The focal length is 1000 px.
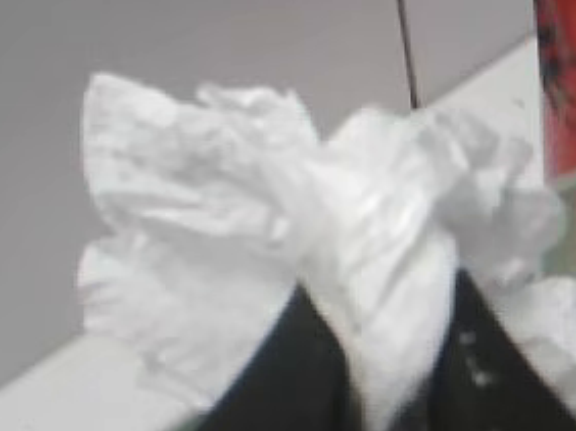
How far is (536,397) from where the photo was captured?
0.292 ft

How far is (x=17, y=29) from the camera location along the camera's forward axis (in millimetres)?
343

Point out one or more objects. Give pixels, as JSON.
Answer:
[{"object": "wad", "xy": [301, 231]}]

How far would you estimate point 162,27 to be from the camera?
0.376m

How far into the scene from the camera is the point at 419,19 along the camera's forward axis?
45.8 centimetres

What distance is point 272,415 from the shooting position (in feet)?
0.288

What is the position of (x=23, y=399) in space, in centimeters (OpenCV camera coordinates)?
(-8.0, 5.5, 32.6)

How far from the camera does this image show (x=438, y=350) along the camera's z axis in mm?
100

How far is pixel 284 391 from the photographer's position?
0.091 meters

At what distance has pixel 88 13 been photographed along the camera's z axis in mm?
355

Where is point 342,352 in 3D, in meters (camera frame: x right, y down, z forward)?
(0.005, 0.013, 0.101)
